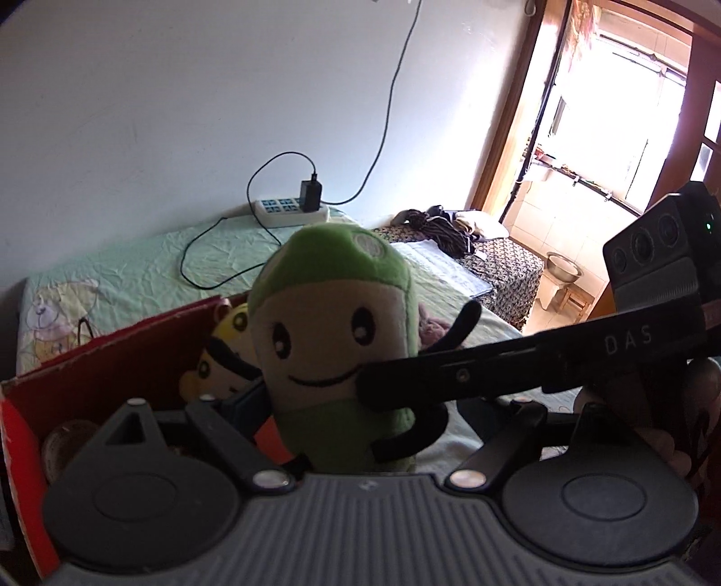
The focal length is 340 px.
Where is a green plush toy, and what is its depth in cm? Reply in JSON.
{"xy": [334, 343], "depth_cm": 11.0}
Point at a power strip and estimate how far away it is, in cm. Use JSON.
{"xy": [289, 212], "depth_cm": 72.2}
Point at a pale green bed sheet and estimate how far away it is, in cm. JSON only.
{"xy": [135, 271], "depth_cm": 48.4}
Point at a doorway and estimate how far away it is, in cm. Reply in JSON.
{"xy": [586, 135], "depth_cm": 187.6}
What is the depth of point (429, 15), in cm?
71.5
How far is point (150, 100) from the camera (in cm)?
42.5
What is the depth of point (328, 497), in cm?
5.5
